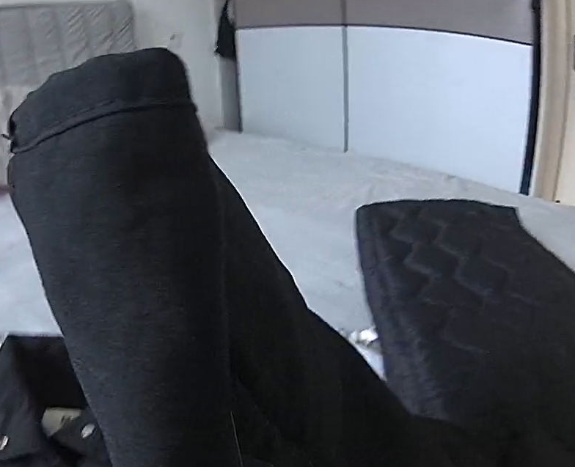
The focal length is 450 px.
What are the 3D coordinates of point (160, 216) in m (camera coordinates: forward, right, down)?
(0.060, -0.017, -0.002)

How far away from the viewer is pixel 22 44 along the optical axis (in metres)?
1.486

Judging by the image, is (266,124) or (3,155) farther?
(266,124)

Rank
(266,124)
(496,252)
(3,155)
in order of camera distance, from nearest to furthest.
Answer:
1. (496,252)
2. (3,155)
3. (266,124)

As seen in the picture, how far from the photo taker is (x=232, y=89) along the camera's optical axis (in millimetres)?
2560

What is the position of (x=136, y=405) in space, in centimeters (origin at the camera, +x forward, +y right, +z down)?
(6.2, -2.2, 2.6)

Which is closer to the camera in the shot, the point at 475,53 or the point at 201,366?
the point at 201,366

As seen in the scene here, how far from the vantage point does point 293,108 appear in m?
2.359

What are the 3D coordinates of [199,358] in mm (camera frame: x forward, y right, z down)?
(65, -13, 19)

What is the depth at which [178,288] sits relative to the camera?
0.204 ft

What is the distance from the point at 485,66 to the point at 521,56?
168 millimetres

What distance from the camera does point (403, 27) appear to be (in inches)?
72.83

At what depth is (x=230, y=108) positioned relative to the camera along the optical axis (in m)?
2.606

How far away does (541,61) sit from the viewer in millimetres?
1545

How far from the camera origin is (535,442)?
0.285 m

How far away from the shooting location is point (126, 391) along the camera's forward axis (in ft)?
0.201

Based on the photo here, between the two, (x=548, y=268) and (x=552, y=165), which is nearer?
(x=548, y=268)

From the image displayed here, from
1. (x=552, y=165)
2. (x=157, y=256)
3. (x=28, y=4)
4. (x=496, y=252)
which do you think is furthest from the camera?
(x=552, y=165)

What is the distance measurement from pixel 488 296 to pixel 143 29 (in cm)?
210.7

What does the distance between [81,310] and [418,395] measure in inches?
15.13

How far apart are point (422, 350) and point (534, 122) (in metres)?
1.635

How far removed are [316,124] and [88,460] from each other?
216.2 cm

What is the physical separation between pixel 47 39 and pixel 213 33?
107.4 cm
